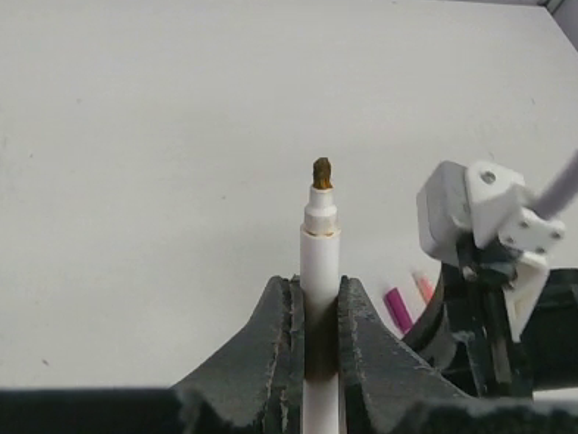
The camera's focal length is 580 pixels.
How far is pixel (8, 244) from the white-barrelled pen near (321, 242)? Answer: Looks like 41.6 cm.
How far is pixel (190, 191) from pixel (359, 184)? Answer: Looks like 17.8 cm.
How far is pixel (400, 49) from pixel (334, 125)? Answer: Looks like 18.8 cm.
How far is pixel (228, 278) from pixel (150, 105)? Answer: Looks like 20.2 cm.
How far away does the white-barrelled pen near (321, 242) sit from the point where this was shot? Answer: The depth is 12.3 cm.
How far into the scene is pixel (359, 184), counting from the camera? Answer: About 60.6 cm from the camera.
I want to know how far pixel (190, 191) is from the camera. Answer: 54.3 cm, roughly.
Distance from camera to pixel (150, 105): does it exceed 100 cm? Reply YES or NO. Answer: NO
